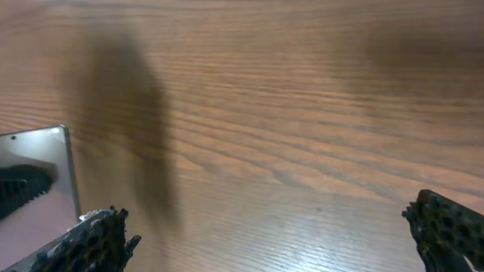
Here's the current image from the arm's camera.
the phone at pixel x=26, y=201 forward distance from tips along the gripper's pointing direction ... 10 cm
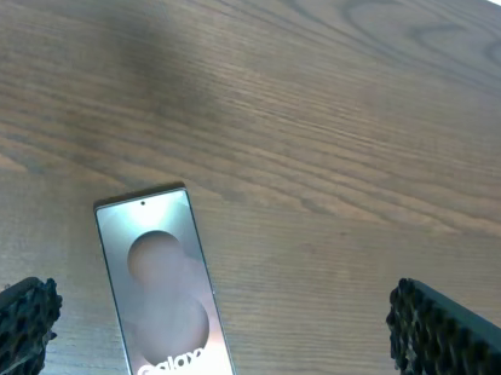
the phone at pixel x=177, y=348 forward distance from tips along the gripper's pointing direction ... 14 cm
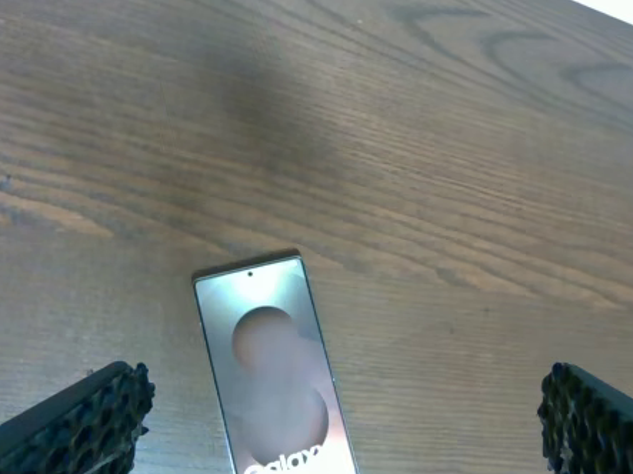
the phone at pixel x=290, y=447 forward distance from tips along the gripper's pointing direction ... 14 cm
